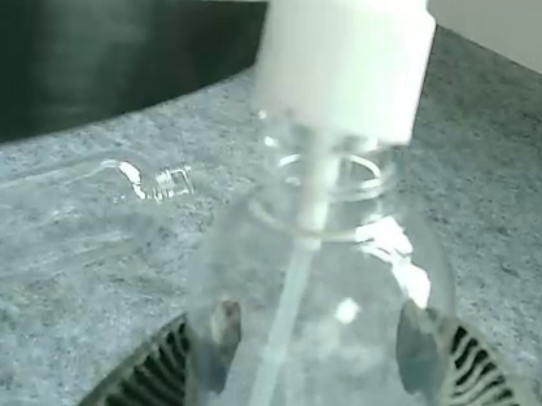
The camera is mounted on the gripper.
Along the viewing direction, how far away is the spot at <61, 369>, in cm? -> 22.0
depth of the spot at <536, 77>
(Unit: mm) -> 447
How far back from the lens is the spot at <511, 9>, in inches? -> 17.4
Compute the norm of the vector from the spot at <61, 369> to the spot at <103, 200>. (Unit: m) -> 0.087
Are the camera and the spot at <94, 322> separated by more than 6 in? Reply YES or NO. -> YES.
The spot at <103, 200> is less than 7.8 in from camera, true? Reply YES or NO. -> NO.
